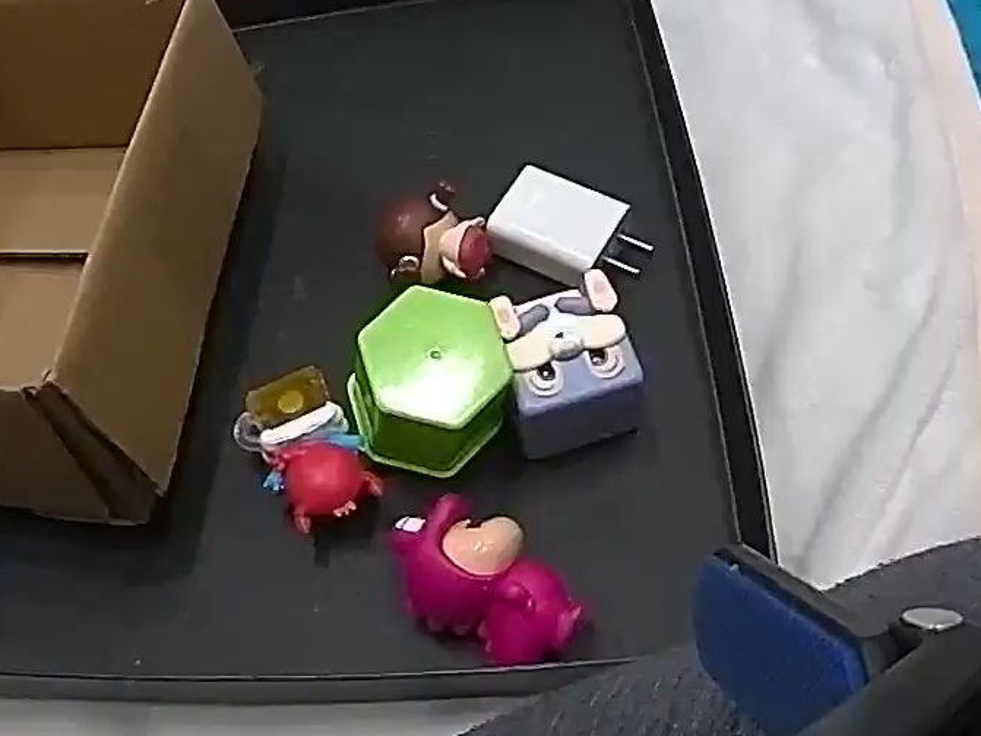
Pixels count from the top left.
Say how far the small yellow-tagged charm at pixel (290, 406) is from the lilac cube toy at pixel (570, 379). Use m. Around 0.099m.
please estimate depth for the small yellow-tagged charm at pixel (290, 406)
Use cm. Around 38.2cm.
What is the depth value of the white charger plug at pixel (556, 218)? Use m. Around 0.410m.
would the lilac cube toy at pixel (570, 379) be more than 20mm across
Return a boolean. True
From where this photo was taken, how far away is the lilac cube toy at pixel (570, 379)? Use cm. Around 35.1cm.
